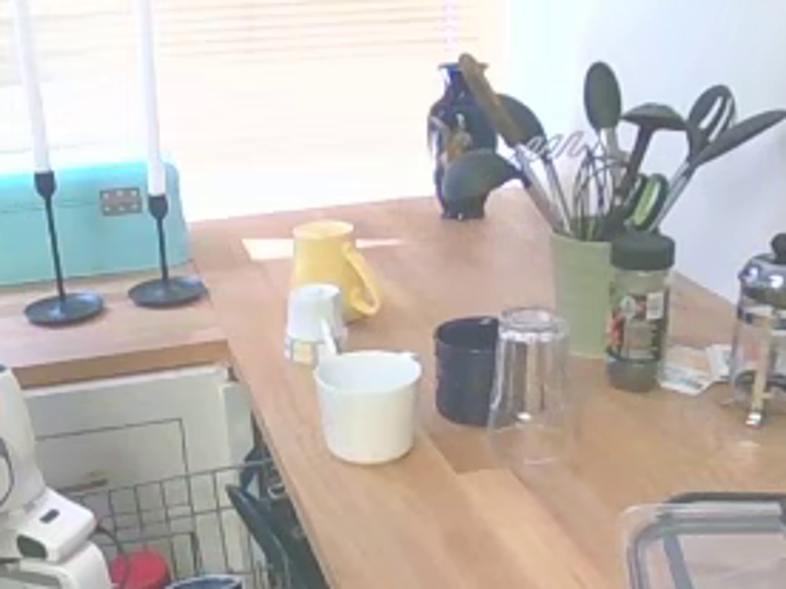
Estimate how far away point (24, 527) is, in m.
1.01
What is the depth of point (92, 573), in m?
1.04
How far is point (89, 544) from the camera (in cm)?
104.6
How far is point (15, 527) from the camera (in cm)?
101.6
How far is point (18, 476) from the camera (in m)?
0.96
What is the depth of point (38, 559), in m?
1.02
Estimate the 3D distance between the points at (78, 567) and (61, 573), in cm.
1.6
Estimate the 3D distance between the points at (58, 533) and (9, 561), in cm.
8.1
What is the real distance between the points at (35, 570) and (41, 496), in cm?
6.9
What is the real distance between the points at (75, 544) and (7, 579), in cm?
8.8
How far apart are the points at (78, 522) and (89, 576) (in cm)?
5.1
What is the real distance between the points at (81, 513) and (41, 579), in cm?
7.4
